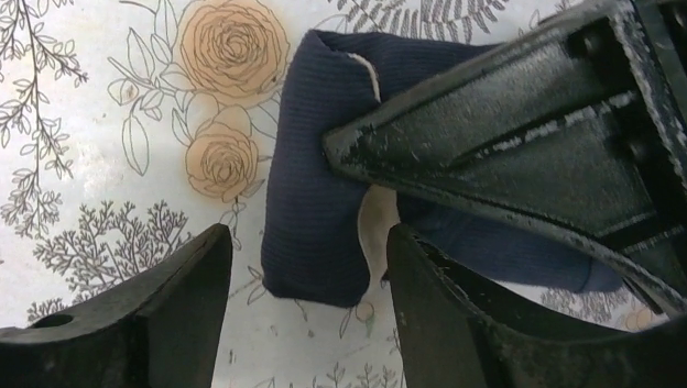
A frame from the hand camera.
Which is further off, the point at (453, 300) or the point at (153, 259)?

point at (153, 259)

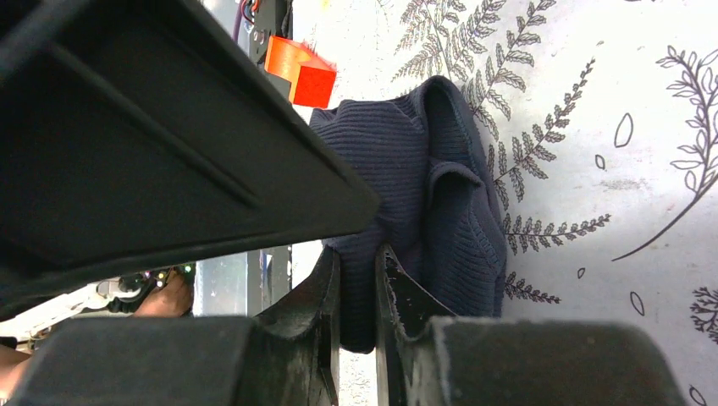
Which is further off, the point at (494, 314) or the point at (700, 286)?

point at (494, 314)

